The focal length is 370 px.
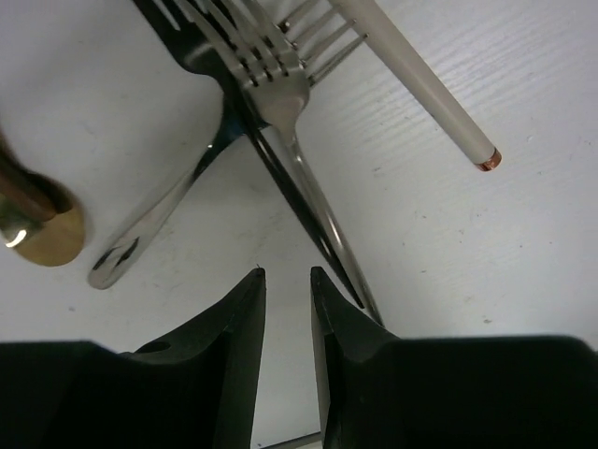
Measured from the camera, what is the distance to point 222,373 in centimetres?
7.5

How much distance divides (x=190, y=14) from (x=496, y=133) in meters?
0.135

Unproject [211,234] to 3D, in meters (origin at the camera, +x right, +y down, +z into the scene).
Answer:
(-0.047, 0.004, 0.194)

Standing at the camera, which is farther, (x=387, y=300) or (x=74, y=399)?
(x=387, y=300)

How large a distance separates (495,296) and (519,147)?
0.351 ft

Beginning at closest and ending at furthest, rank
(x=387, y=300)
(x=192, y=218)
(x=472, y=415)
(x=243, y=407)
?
1. (x=472, y=415)
2. (x=243, y=407)
3. (x=192, y=218)
4. (x=387, y=300)

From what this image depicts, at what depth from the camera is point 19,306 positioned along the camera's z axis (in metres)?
0.222

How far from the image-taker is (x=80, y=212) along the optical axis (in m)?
0.181

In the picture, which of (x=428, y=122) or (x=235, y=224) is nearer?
(x=428, y=122)

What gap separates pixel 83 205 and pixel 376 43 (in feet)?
0.499

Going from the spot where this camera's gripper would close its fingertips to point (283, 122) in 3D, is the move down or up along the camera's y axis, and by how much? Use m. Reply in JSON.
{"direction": "up", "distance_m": 0.062}

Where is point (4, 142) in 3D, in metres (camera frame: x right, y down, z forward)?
(-0.127, -0.036, 0.157)

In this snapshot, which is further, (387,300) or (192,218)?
(387,300)

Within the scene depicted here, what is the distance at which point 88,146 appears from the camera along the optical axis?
0.160 m

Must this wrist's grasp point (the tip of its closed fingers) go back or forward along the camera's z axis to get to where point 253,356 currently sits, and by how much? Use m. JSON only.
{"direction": "back", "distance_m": 0.031}

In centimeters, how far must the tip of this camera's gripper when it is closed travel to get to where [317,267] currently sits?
1.4

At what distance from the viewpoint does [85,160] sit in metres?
0.164

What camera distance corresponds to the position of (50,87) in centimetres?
14.4

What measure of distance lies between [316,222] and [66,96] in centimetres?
12.0

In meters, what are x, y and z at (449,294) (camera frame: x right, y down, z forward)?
(0.093, 0.042, 0.231)

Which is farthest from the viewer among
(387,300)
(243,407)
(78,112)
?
(387,300)

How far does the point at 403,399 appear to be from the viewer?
0.032m

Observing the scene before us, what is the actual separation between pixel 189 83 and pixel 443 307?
198 millimetres

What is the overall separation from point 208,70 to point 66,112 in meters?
0.064

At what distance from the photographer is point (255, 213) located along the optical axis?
0.186 m

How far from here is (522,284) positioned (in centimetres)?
22.9

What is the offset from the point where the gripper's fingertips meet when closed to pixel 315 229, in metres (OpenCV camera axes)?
(0.013, -0.018, 0.038)
